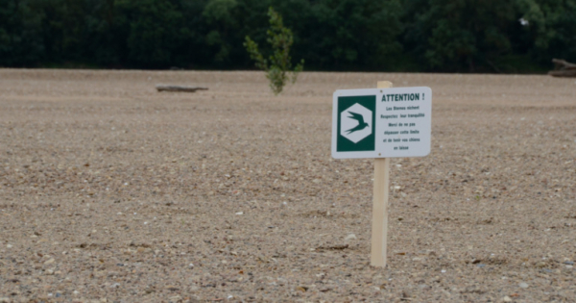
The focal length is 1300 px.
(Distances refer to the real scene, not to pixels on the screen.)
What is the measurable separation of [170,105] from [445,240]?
81.8ft

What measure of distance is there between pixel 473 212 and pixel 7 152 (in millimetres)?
8648

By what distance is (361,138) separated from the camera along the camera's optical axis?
29.1 feet

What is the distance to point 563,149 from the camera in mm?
19734

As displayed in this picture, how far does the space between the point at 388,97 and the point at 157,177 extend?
26.2 feet

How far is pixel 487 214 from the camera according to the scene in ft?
42.4

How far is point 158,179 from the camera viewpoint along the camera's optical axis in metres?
16.1

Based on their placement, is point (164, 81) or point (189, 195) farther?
point (164, 81)

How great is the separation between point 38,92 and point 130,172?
27187 mm

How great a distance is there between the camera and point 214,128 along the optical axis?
25.0m

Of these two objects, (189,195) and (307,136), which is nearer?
(189,195)

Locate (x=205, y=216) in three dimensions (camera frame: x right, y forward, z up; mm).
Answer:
(-806, 12797, -641)

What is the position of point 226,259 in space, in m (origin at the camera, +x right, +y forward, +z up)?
(-0.46, 9.76, -0.80)

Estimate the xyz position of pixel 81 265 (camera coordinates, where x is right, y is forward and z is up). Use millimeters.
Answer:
(-1491, 9391, -816)

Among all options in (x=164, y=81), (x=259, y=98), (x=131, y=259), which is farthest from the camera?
(x=164, y=81)

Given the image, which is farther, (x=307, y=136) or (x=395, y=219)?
(x=307, y=136)

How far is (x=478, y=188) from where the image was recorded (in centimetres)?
1538

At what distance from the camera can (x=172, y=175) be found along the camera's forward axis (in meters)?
16.5

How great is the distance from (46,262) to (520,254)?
3550 millimetres

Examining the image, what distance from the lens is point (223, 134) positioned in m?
23.2

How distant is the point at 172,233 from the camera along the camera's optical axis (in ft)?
37.4

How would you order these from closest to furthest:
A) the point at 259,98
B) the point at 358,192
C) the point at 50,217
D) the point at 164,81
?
the point at 50,217, the point at 358,192, the point at 259,98, the point at 164,81

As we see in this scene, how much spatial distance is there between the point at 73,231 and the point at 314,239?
217cm
